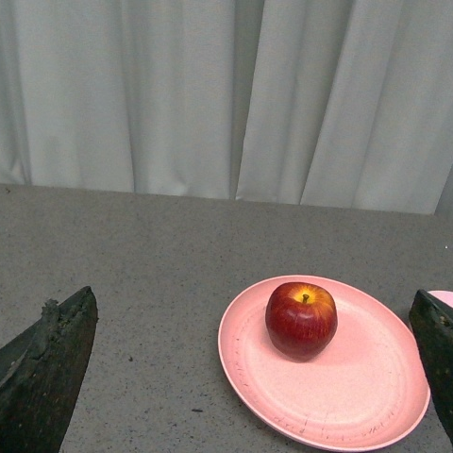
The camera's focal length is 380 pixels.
Prompt: Estimate the distance from the camera to the apple located at [301, 316]. No need to be exact. Tell me briefly.
Response: Estimated at 39 centimetres.

Prompt: How far do I need to slide sideways to line up with the plate located at [360, 396]? No need to be exact. Tell me briefly.
Response: For the plate located at [360, 396]: 14 centimetres right.

Prompt: To center the apple located at [301, 316] on the gripper's axis, what sideways and vertical motion is required? No need to be exact. Answer in a sentence.
Response: The offset is 8 centimetres right and 20 centimetres down.

Prompt: How far does the TCP still need to travel forward to reach the level of the plate located at [360, 396]? No need to be exact. Tell me briefly.
Response: Around 17 centimetres forward.

Prompt: Point the gripper at the plate located at [360, 396]: going by the camera picture, up or down? Tell me briefly.
Response: Down in the wrist-cam view.

